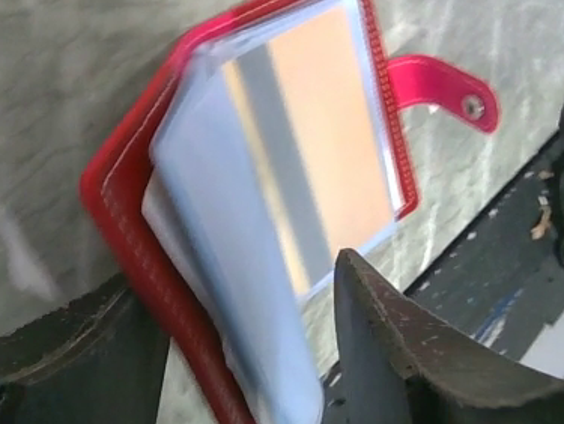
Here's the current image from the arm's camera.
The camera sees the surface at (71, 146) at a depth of 15.4 cm.
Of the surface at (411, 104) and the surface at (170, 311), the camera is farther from the surface at (411, 104).
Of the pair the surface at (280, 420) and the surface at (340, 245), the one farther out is the surface at (340, 245).
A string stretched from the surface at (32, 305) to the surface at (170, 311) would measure 6.3 cm.
